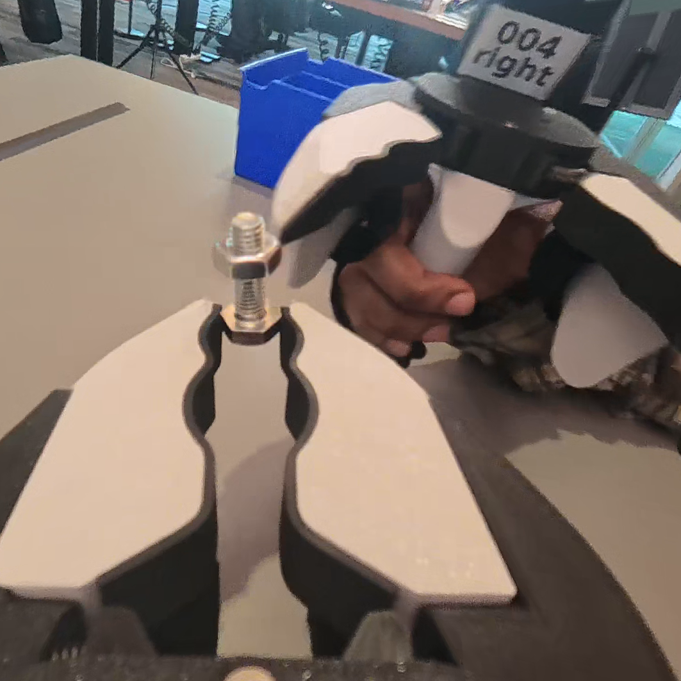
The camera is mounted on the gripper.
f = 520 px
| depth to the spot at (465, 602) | 2.6 in |
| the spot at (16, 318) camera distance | 11.1 in |
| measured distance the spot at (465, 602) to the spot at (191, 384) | 2.2 in |
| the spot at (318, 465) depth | 3.2 in |
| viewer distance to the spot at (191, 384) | 3.6 in |
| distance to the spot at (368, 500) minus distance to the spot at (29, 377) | -6.9 in |
